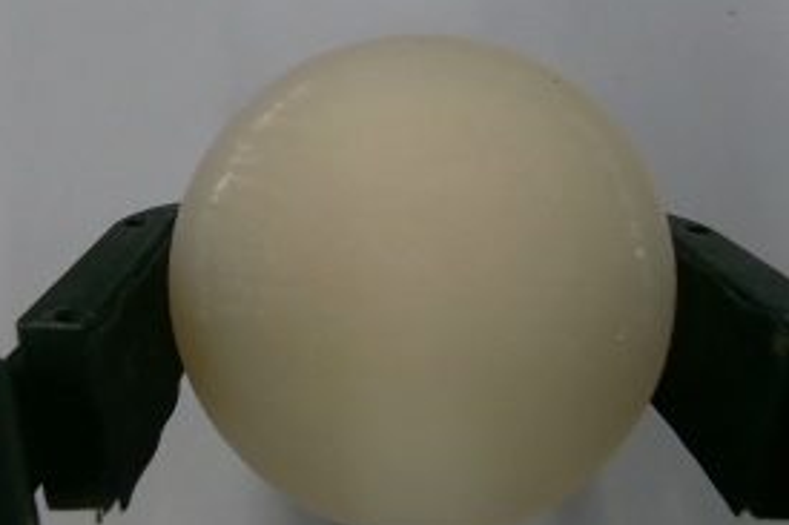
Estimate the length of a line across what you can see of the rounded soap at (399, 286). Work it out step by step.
Physical size ~ 6.1 cm
Edge pixels: (170, 286), (672, 286)
Size in pixels = 672 - 170 = 502 px
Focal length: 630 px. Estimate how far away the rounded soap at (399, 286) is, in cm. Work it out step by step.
Depth = focal length * physical size / size in pixels = 630 * 6.1 / 502 = 7.7 cm
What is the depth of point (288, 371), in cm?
7.3
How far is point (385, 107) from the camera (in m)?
0.074
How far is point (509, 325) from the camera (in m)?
0.071
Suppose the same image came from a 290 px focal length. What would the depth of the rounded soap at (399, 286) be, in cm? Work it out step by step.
Depth = focal length * physical size / size in pixels = 290 * 6.1 / 502 = 3.5 cm
